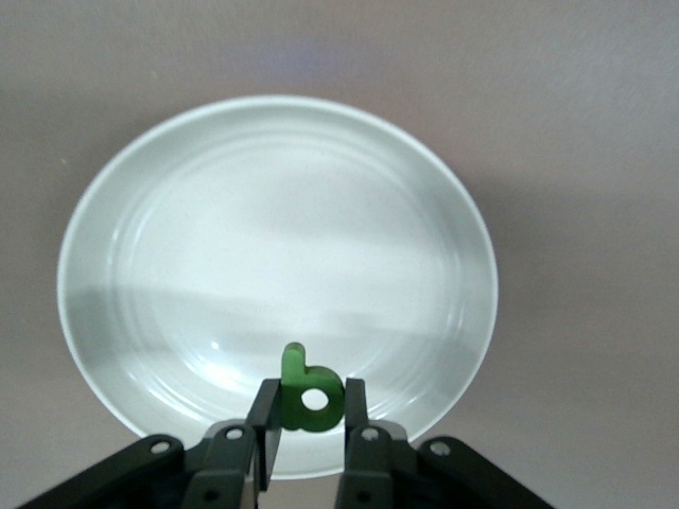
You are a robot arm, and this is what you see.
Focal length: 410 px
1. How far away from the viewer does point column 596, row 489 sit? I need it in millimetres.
About 283mm
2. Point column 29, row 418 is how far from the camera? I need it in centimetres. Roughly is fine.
About 23cm
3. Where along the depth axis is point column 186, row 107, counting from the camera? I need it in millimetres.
About 176mm
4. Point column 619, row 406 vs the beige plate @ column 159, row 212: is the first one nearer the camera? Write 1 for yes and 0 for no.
0
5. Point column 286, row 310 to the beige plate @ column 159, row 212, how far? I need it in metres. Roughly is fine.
About 0.08m
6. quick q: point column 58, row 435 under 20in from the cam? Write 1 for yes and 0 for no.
1
